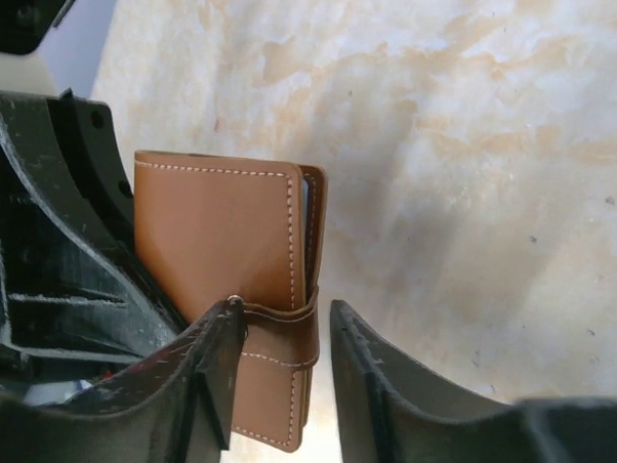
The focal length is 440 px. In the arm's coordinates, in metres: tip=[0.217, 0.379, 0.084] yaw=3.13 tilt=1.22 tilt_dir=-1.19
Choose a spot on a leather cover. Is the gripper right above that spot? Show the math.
Leather cover: pixel (228, 236)
Spot straight below the gripper: (281, 309)
Gap right in the picture ≈ -0.008 m
Gap up in the picture ≈ 0.024 m
Picture right, in the arm's axes = (cos(yaw), sin(yaw)) = (cos(3.13), sin(3.13)) = (-1.000, 0.012)
Picture up, in the arm's axes = (-sin(yaw), cos(yaw)) = (-0.012, -1.000)
Move = gap right × picture right + gap up × picture up = -0.008 × (-1.000, 0.012) + 0.024 × (-0.012, -1.000) = (0.008, -0.024) m
Target = tip + move = (0.217, 0.379) + (0.008, -0.024) = (0.225, 0.355) m
Distance to move = √(0.008² + (-0.024)²) = 0.025 m
Lined up (within 0.02 m)? 0.025 ≥ 0.02, so no
